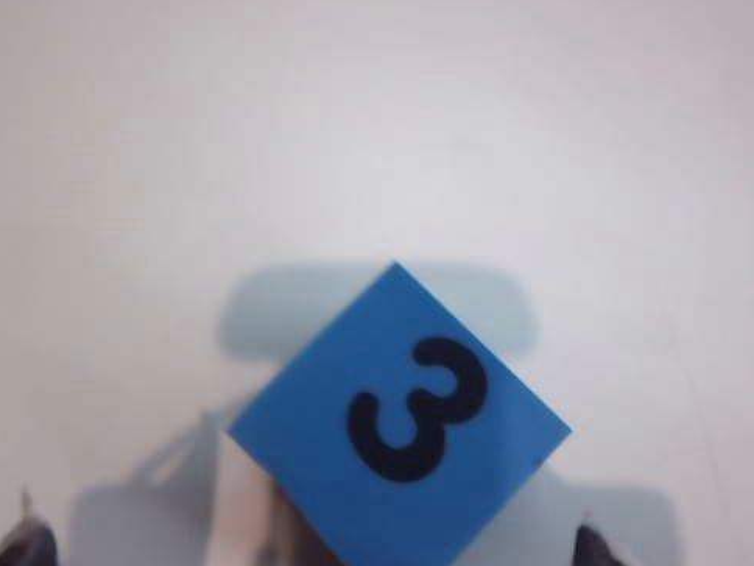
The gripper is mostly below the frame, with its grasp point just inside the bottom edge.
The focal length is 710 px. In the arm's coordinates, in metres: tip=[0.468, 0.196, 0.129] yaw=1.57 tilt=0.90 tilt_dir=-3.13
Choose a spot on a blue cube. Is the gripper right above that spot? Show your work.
Blue cube: pixel (402, 435)
Going straight down, the gripper lands at: (337, 537)
Gap right in the image ~ 0.012 m
Gap up in the image ~ 0.019 m
Image right, in the arm's axes = (cos(yaw), sin(yaw)) = (cos(1.57), sin(1.57)) = (0.001, 1.000)
Image up, in the arm's axes = (-sin(yaw), cos(yaw)) = (-1.000, 0.001)
Move = gap right * image right + gap up * image up = 0.012 * (0.001, 1.000) + 0.019 * (-1.000, 0.001) = (-0.019, 0.012) m
New position = tip + move = (0.468, 0.196) + (-0.019, 0.012) = (0.449, 0.208) m
Length of the move = sqrt((-0.019)**2 + 0.012**2) = 0.022 m
Lined up (within 0.02 m)? 0.022 >= 0.02, so no
